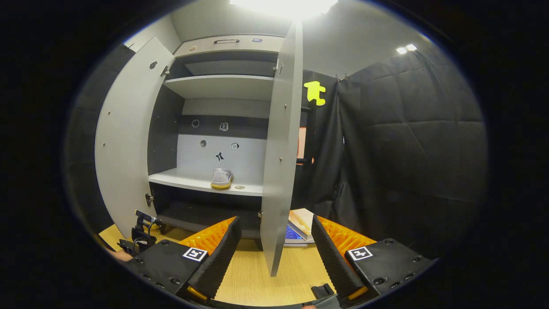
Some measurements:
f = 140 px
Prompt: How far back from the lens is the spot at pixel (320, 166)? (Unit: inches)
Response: 42 in

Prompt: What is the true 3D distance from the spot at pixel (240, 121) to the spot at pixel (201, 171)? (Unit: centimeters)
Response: 36 cm

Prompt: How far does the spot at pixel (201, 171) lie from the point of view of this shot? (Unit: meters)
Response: 0.67 m

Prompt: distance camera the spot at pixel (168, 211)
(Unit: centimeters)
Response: 46 cm

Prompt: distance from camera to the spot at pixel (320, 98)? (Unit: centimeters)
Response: 105 cm

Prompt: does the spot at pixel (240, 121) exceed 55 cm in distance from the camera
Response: yes

